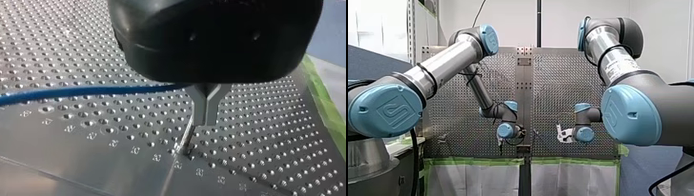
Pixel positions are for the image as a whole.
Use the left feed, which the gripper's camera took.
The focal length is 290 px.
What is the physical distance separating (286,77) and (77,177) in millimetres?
455

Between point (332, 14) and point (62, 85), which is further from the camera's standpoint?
point (332, 14)

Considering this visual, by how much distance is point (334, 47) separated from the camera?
85.2cm

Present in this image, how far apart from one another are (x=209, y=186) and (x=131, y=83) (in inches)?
6.69

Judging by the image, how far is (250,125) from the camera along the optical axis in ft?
1.151

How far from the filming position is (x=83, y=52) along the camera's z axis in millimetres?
392

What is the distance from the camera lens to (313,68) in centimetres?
66.6

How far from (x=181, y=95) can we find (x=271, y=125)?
0.396ft

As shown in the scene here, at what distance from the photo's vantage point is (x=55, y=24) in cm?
45.2

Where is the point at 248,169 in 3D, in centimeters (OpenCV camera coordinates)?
(7.2, 6.9, 27.5)

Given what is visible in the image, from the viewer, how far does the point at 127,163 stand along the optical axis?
9.35 inches

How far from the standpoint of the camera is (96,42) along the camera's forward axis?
0.440 meters

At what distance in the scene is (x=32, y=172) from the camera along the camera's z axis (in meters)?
0.205

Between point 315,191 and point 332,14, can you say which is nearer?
point 315,191

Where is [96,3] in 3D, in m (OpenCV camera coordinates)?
(-0.157, -0.196, 0.612)

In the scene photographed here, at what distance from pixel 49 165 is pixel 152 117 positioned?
0.118 metres

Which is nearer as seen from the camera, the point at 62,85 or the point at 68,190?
the point at 68,190
